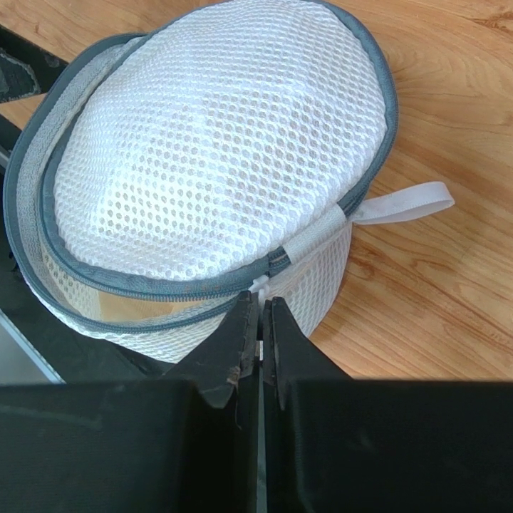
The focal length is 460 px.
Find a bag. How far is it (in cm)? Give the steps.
Position in the image: (205, 141)
Edge pixels: (24, 274), (395, 96)
Apparent size = sqrt((395 - 24)**2 + (274 - 96)**2) = 411 px
True size ~ 15.7 cm
Distance from the camera = focal length * true size / apparent size = 460 * 15.7 / 411 = 17.6 cm
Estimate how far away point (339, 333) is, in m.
0.265
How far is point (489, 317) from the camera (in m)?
0.228
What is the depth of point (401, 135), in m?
0.255
